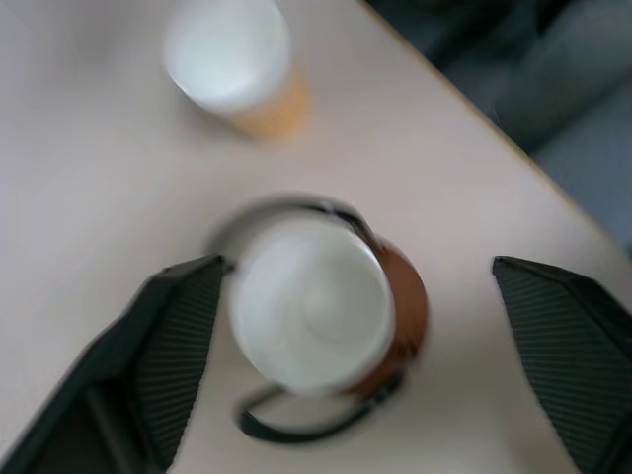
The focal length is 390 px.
Checking: how far is pixel column 595, row 152 from my camera right now?
A. 18.1 inches B. 33.6 inches
B
I'd like the distance from the camera to pixel column 495, row 265.
A. 2.0 inches B. 4.0 inches
B
Give me the depth of pixel column 156, row 446.
A. 4.1 inches B. 1.6 inches C. 2.6 inches
C
Depth of pixel column 582, row 224 from the viewer?
A. 9.9 inches B. 4.9 inches
A
How far does pixel column 563, row 49 lie from the point of view of this shot?
A. 33.9 inches B. 17.2 inches
B
Is it the case that pixel column 484, row 33 is closer to the camera than pixel column 376, row 20?
A. No B. Yes
A
Length of the straight line joining pixel column 563, row 49 and pixel column 484, row 33?
A. 38.4 inches B. 20.5 inches
B
